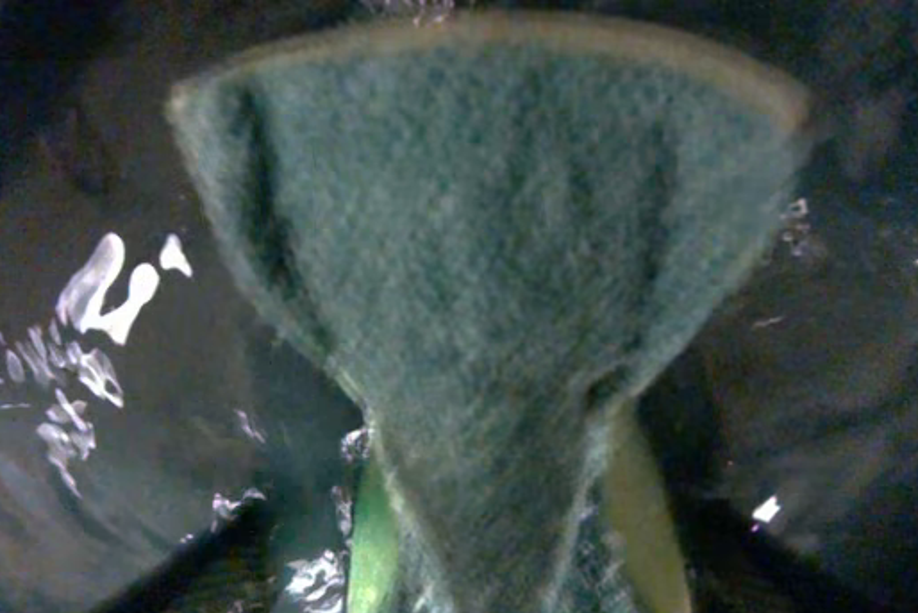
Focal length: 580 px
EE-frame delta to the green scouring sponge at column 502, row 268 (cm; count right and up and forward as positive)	(+0.3, +4.8, -0.8)
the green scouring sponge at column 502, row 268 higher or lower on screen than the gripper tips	higher
